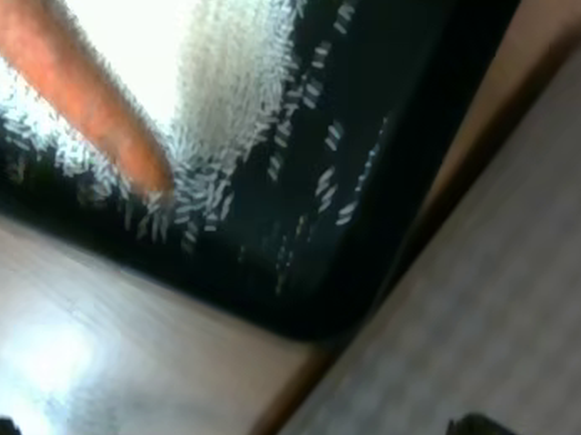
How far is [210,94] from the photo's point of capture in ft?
0.728

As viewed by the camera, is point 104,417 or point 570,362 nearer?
point 104,417

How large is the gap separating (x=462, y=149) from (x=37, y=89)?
17.7cm

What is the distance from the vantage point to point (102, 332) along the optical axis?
223 mm

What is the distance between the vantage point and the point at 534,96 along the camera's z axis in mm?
251

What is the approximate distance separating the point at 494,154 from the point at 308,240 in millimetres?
90

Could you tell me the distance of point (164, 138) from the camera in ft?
0.719

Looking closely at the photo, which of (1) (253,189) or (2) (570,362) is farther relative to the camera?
(2) (570,362)

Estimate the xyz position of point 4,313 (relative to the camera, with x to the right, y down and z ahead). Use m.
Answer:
(-0.121, 0.040, 0.215)

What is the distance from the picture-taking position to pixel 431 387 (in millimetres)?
249

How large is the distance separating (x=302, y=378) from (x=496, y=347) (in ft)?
0.293

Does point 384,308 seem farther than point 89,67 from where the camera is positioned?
Yes

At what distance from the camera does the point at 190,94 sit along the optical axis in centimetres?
22.0

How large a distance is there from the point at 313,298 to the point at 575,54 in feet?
0.502

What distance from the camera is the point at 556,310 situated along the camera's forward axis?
10.13 inches

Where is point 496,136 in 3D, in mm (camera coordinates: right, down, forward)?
(88, -35, 249)

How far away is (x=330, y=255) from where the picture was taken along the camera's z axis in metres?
0.236

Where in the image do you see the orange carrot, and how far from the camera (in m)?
[54,66], 0.192 m
